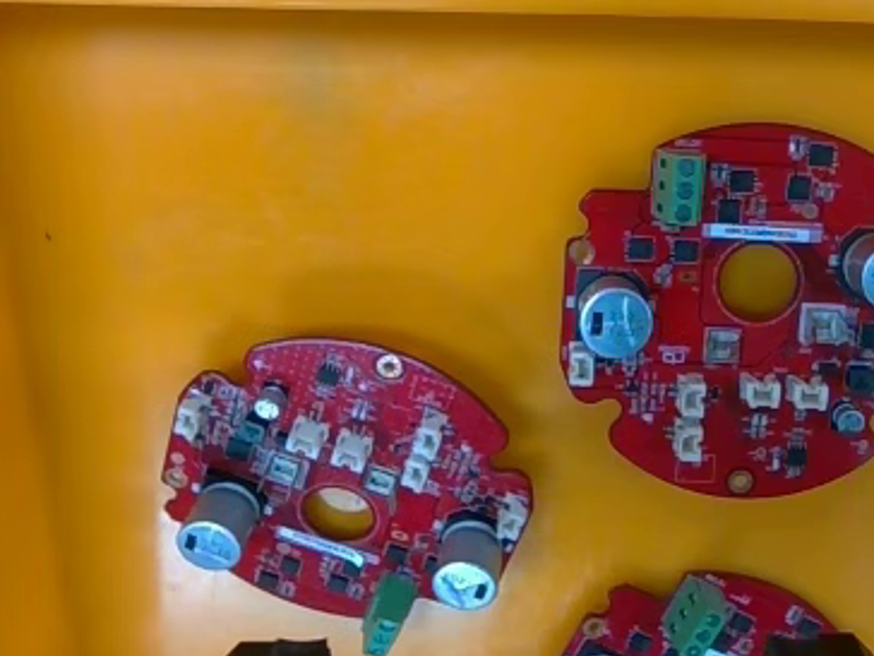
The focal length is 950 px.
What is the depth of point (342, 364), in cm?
23.1
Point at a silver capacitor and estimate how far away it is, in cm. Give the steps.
Pixel: (222, 520)
Opposite edges: (200, 565), (237, 484)
Size in the image = √((237 − 200)² + (565 − 484)²) = 89 px
True size ≈ 2.1 cm
Depth = focal length × true size ÷ size in the image = 950 × 2.1 ÷ 89 = 22.4 cm
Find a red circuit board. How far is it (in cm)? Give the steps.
Pixel: (803, 193)
Opposite edges: (737, 495), (770, 127)
Size in the image = √((770 − 737)² + (495 − 127)²) = 369 px
True size ≈ 9.1 cm
Depth = focal length × true size ÷ size in the image = 950 × 9.1 ÷ 369 = 23.4 cm
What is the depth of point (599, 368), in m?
0.226
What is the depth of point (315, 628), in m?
0.264
